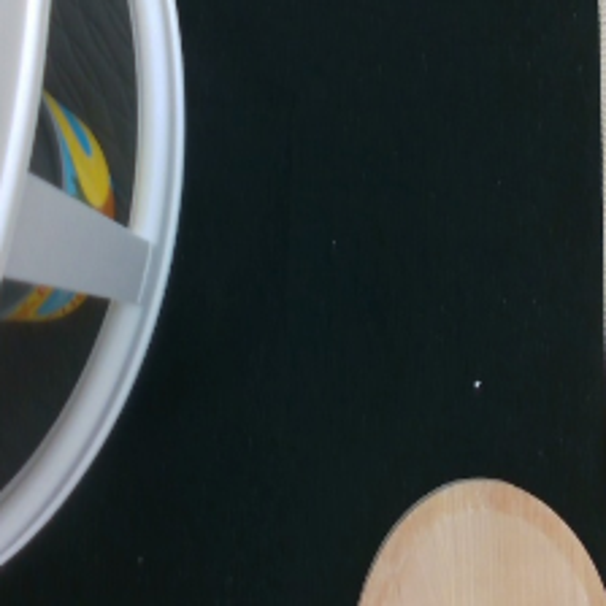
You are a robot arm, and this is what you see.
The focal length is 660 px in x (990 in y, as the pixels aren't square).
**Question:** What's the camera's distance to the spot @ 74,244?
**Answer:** Measured from the camera, the spot @ 74,244 is 8.3in away.

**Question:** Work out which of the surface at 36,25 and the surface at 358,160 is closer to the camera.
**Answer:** In this photo, of the surface at 36,25 and the surface at 358,160, the one closer to the camera is the surface at 36,25.

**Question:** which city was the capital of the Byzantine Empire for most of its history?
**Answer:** Constantinople was its capital for most of its history.

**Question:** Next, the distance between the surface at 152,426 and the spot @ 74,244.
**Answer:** In the real scene, the surface at 152,426 and the spot @ 74,244 are separated by 4.7in, point to point.

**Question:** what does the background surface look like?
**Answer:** plain, very dark, nearly black

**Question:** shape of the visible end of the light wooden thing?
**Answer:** rounded, like an oval end

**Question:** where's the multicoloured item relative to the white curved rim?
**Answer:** It's to the left of the rim, seen through the gaps inside it.

